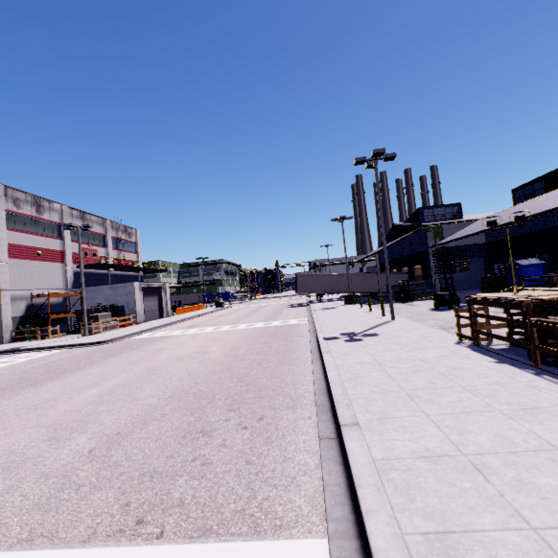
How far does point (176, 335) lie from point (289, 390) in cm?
1747

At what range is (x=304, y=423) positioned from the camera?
640 centimetres

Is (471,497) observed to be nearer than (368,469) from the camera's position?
Yes

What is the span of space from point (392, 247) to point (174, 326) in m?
34.3

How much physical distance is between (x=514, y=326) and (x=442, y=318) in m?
7.78

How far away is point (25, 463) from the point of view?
5946 mm

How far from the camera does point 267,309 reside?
43557mm

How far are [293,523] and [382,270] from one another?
5553 centimetres

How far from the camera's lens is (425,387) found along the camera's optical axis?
273 inches

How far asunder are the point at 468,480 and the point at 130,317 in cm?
3692

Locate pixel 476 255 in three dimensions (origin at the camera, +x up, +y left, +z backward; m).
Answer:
(2.57, -21.78, -33.62)

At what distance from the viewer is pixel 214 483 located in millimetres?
4694

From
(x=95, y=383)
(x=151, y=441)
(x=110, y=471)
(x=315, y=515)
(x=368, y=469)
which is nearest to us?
(x=315, y=515)

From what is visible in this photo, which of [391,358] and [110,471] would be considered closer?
[110,471]

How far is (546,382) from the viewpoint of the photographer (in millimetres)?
6542

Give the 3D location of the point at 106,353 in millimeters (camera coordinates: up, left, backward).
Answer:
(-4428, 10212, -18408)

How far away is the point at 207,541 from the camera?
3.62m

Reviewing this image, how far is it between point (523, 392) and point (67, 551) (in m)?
7.85

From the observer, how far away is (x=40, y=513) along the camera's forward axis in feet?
14.6

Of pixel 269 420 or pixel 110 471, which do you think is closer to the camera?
pixel 110 471

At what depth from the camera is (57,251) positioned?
115 ft

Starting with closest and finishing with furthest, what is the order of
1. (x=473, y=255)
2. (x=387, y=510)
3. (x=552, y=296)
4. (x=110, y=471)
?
(x=387, y=510)
(x=110, y=471)
(x=552, y=296)
(x=473, y=255)

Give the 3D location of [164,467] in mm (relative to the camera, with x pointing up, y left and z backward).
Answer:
(-3210, 1946, -5291)
